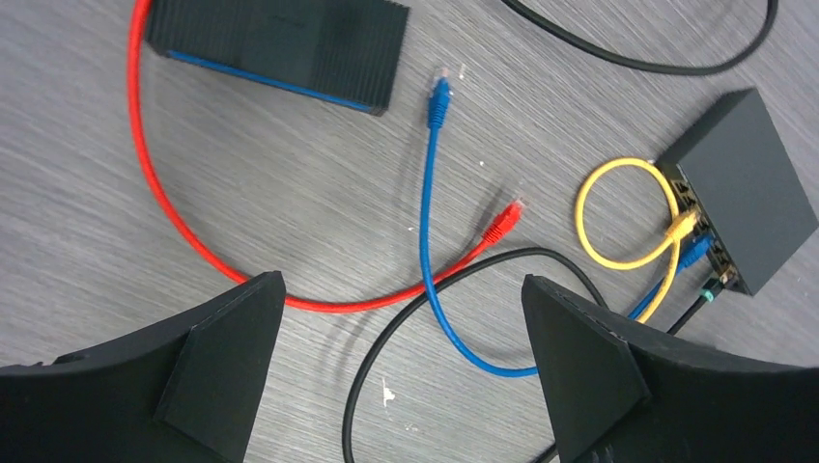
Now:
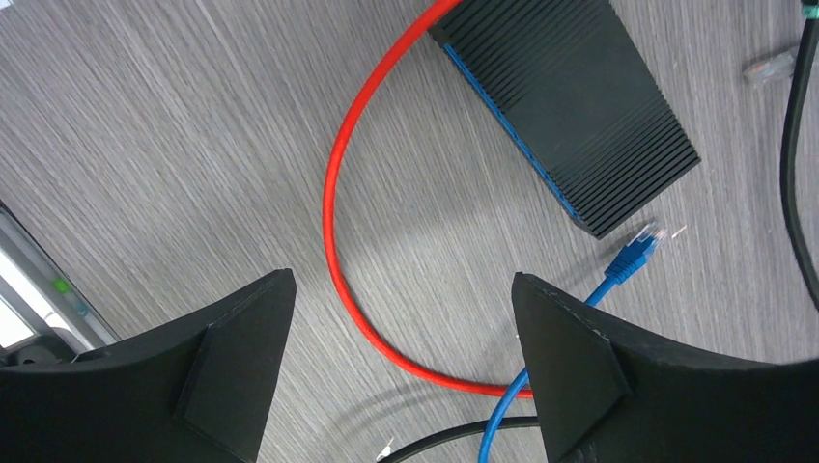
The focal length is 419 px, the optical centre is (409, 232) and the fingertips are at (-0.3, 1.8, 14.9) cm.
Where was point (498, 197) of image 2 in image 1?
[305, 135]
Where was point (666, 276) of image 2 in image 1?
[482, 107]
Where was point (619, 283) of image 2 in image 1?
[440, 126]
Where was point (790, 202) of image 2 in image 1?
out of view
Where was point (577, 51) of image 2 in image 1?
out of view
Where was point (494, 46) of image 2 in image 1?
[193, 25]
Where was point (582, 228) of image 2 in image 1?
[379, 112]
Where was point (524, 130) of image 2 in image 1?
[279, 74]
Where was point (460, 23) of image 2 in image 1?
[158, 27]
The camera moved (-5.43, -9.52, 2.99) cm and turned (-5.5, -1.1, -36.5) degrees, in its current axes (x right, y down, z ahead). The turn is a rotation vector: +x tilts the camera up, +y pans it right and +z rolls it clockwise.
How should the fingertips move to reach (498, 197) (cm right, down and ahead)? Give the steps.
Same point in image 1: (305, 135)
Lens distortion: small
Corrected for the turn = (305, 135) rotated by (5.5, 1.1, 36.5) degrees = (403, 52)
Disparity in y = 52 - 197 = -145 px
Pixels from centre = 52 - 232 = -180 px
Depth = (focal length * move down - pixels from centre * move ahead) / disparity = (419 * (-9.52) - (-180) * 2.99) / (-145) = (-3988.88 - (-538.2)) / (-145) = -3450.68 / (-145) = 23.8 cm
Right of the camera = (x - centre x) * depth / focal length = (498 - 409) * 23.8 / 419 = 5.1 cm
Down from the camera = (y - centre y) * depth / focal length = (197 - 232) * 23.8 / 419 = -2.0 cm
From the fingertips = (right, down, depth) - fingertips = (5.1, -2.0, 23.8) - (-0.3, 1.8, 14.9) = (5.4, -3.8, 8.9) cm
Would closing now pinch that exact spot? no
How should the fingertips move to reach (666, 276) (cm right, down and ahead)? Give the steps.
Same point in image 1: (482, 107)
Lens distortion: small
Corrected for the turn = (482, 107) rotated by (5.5, 1.1, 36.5) degrees = (567, 138)
Disparity in y = 138 - 276 = -138 px
Pixels from centre = 138 - 232 = -94 px
Depth = (focal length * move down - pixels from centre * move ahead) / disparity = (419 * (-9.52) - (-94) * 2.99) / (-138) = (-3988.88 - (-281.06)) / (-138) = -3707.82 / (-138) = 26.9 cm
Right of the camera ~ 16.7 cm
Down from the camera ~ 2.9 cm
From the fingertips = (right, down, depth) - fingertips = (16.7, 2.9, 26.9) - (-0.3, 1.8, 14.9) = (17.0, 1.1, 12.0) cm
Would closing now pinch that exact spot? no
